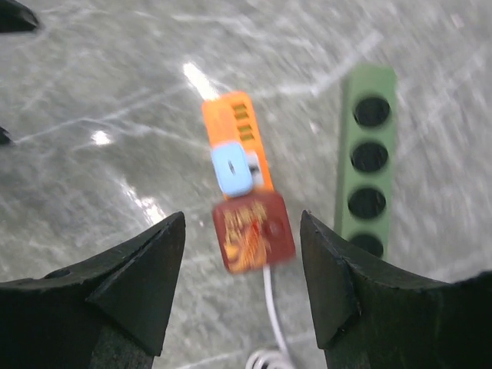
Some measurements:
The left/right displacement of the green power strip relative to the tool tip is 11.8 centimeters right.
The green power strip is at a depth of 29.5 centimeters.
